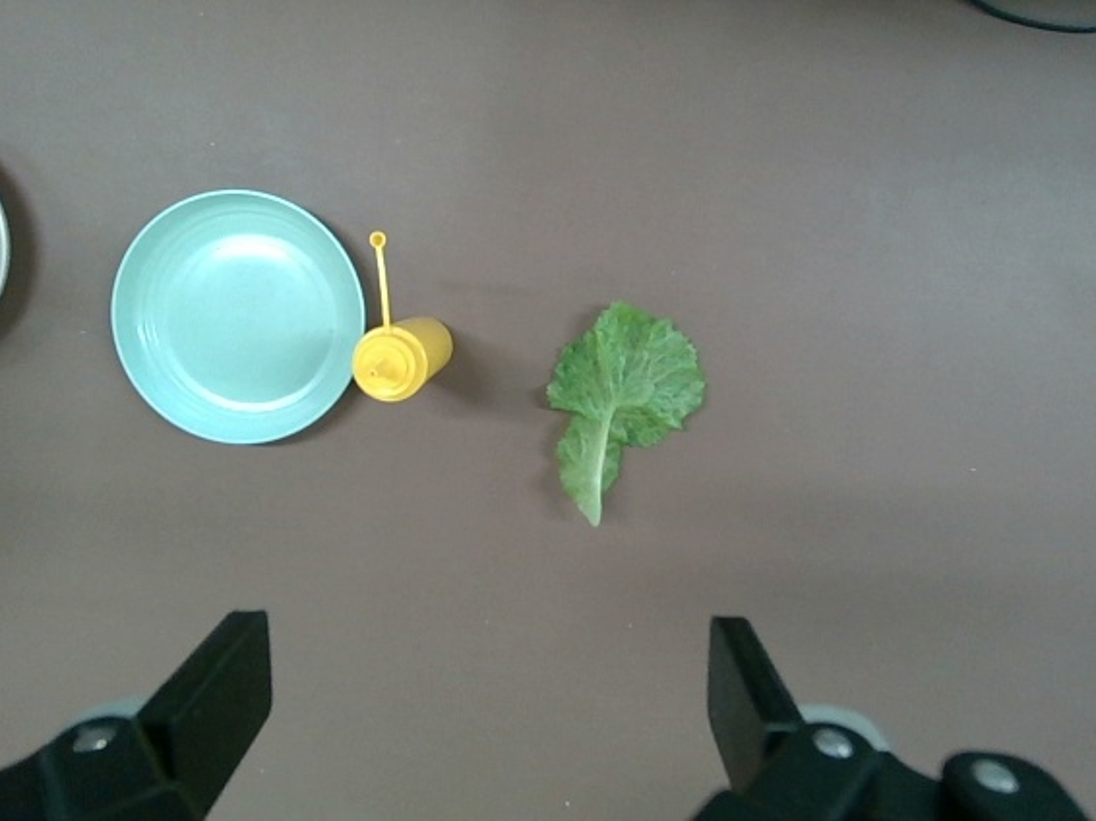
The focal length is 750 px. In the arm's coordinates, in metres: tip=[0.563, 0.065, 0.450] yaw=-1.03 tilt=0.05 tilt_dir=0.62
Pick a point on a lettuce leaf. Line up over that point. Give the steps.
Lettuce leaf: at (630, 380)
Going straight down, the gripper lands at: (531, 398)
Error right in the image ≈ 0.078 m
Error up in the image ≈ 0.016 m
Image right, in the arm's axes = (cos(yaw), sin(yaw)) = (cos(-1.03), sin(-1.03)) = (0.515, -0.857)
Image up, in the arm's axes = (-sin(yaw), cos(yaw)) = (0.857, 0.515)
Move = error right × image right + error up × image up = 0.078 × (0.515, -0.857) + 0.016 × (0.857, 0.515) = (0.054, -0.059) m
New position = tip + move = (0.563, 0.065) + (0.054, -0.059) = (0.617, 0.006) m
Distance to move = √(0.054² + (-0.059)²) = 0.080 m
Lined up before the move (within 0.02 m)? 0.080 ≥ 0.02, so no
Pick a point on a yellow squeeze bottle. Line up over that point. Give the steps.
Yellow squeeze bottle: at (401, 355)
Going straight down, the gripper lands at: (531, 398)
Error right in the image ≈ -0.076 m
Error up in the image ≈ 0.044 m
Image right, in the arm's axes = (cos(yaw), sin(yaw)) = (cos(-1.03), sin(-1.03)) = (0.515, -0.857)
Image up, in the arm's axes = (-sin(yaw), cos(yaw)) = (0.857, 0.515)
Move = error right × image right + error up × image up = -0.076 × (0.515, -0.857) + 0.044 × (0.857, 0.515) = (-0.001, 0.088) m
New position = tip + move = (0.563, 0.065) + (-0.001, 0.088) = (0.562, 0.153) m
Distance to move = √((-0.001)² + 0.088²) = 0.088 m
Lined up before the move (within 0.02 m)? 0.088 ≥ 0.02, so no
